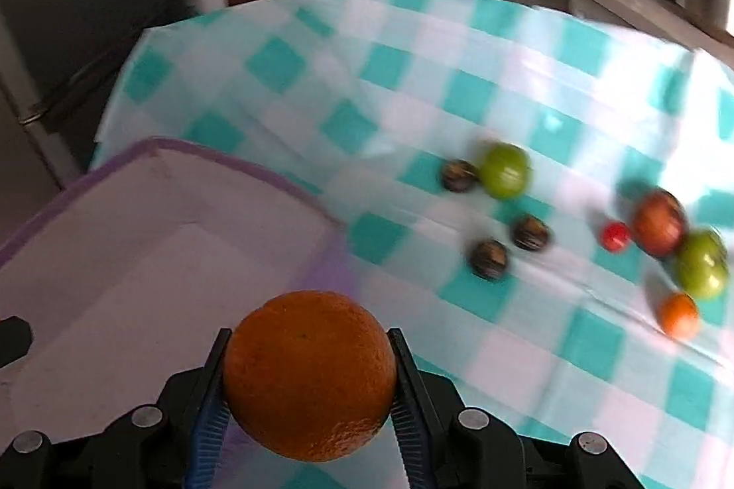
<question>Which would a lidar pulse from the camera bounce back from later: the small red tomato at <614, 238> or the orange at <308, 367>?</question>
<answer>The small red tomato.</answer>
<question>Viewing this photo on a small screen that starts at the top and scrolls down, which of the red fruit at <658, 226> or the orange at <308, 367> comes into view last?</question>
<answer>The orange.</answer>
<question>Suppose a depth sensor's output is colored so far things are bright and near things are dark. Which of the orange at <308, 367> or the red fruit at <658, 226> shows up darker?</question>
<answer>The orange.</answer>
